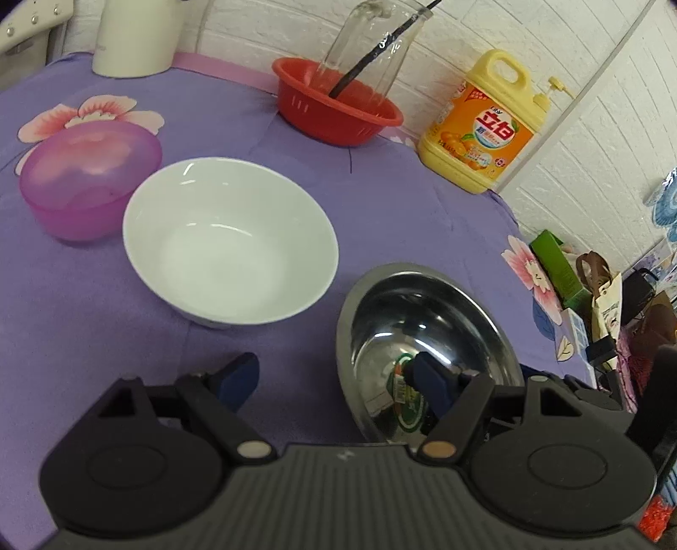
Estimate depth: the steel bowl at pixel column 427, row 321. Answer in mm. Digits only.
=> 220
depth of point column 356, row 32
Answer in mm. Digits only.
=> 275
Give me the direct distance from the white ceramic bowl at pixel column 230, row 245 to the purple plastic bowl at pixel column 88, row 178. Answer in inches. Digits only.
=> 5.5
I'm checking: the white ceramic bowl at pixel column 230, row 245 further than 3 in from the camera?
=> Yes.
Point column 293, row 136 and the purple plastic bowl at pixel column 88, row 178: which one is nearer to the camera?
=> purple plastic bowl at pixel column 88, row 178
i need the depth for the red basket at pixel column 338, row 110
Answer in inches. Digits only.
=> 12.1
